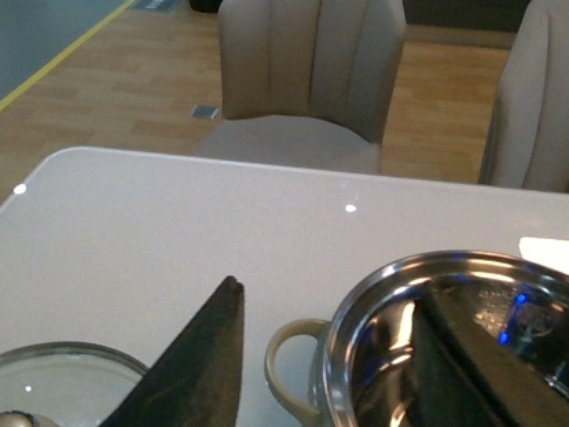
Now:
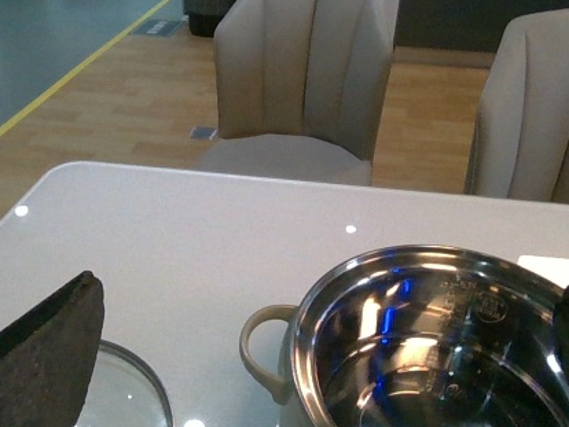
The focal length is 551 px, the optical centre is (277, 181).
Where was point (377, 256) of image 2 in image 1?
[417, 261]
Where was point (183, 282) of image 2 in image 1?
[193, 279]
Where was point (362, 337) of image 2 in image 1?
[393, 347]
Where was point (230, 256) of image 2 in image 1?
[242, 251]
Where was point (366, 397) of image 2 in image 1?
[399, 417]
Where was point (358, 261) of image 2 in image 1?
[395, 268]
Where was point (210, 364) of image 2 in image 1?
hidden
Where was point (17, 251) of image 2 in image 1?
[15, 245]
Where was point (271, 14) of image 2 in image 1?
out of view
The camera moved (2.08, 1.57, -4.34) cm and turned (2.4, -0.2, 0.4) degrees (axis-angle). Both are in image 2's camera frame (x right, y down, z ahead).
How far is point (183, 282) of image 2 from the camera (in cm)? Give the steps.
In image 1: (193, 279)
Lens distortion: small
Corrected for the turn = (193, 279) rotated by (-2.4, 0.2, -0.4) degrees = (195, 304)
Disparity in y = 304 - 282 = 22 px
Pixels from centre = 304 - 181 = 123 px
Depth = (focal length · move down - pixels from centre · move ahead) / disparity = (551 · 1.57 - 123 · (-4.34)) / 22 = (865.07 - (-533.82)) / 22 = 1398.89 / 22 = 63.6 cm
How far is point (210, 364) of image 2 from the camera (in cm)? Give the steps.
In image 1: hidden, so can't triangulate
Depth ≈ 53.2 cm
